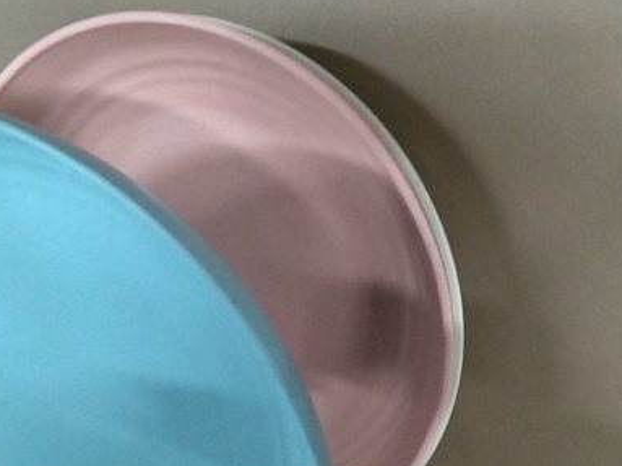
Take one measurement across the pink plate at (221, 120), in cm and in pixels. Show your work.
Physical size ≈ 15.8 cm
Opposite edges: (91, 19), (453, 398)
Size in pixels = √((453 - 91)² + (398 - 19)²) = 524 px
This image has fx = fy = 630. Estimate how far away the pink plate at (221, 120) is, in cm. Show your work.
Depth = focal length · physical size / size in pixels = 630 · 15.8 / 524 = 19.0 cm
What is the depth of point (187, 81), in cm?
20.4
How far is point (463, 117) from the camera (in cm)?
20.2
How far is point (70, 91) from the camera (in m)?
0.209
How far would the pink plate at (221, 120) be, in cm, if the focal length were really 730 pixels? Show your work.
Depth = focal length · physical size / size in pixels = 730 · 15.8 / 524 = 22.0 cm
